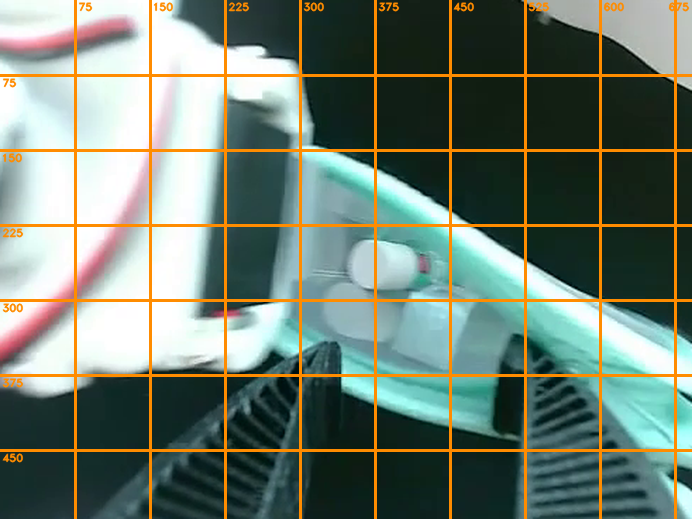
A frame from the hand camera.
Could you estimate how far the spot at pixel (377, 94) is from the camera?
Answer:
394 mm
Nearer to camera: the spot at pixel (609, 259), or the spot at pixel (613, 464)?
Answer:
the spot at pixel (613, 464)
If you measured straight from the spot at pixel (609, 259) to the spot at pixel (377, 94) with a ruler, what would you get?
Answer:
171 mm
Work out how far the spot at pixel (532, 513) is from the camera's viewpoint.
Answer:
84 mm
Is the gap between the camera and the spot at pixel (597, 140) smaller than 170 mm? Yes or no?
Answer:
no
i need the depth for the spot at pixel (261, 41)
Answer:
425 mm
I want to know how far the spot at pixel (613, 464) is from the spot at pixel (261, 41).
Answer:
387 mm
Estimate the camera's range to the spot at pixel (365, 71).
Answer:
404 mm
